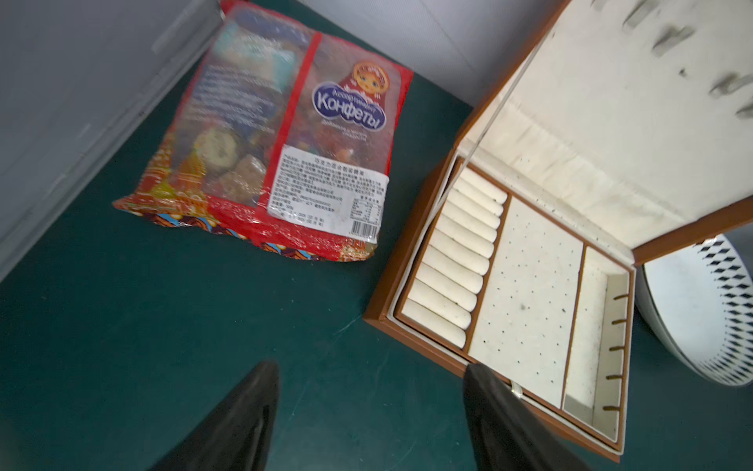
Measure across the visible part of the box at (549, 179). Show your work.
Real size ≈ 23.3 cm
Edge pixels: (460, 130), (674, 249)
Size in the image = √((674 − 460)² + (249 − 130)²) = 245 px
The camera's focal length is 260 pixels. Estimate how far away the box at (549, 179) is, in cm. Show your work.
Distance from the camera = focal length × real size / size in the image = 260 × 23.3 / 245 = 24.7 cm
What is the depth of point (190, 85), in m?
0.225
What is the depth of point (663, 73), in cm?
18.7
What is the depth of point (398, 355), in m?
0.247
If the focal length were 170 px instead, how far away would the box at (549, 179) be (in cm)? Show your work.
Distance from the camera = focal length × real size / size in the image = 170 × 23.3 / 245 = 16.2 cm
